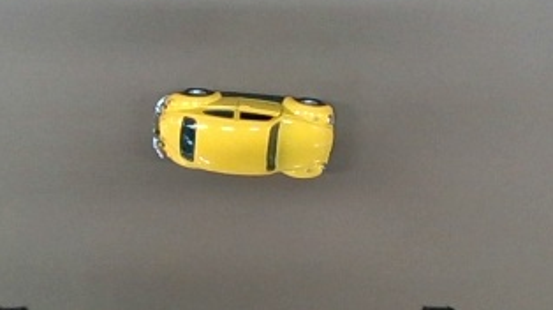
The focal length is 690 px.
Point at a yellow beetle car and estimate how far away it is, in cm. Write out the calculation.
Position in the image: (206, 129)
Opposite edges: (155, 126), (331, 141)
Size in the image = √((331 − 155)² + (141 − 126)²) = 177 px
Real size ≈ 10.5 cm
Depth = focal length × real size ÷ size in the image = 690 × 10.5 ÷ 177 = 40.9 cm
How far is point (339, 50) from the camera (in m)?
0.418
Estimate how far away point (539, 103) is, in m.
0.428
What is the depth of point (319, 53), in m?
0.418
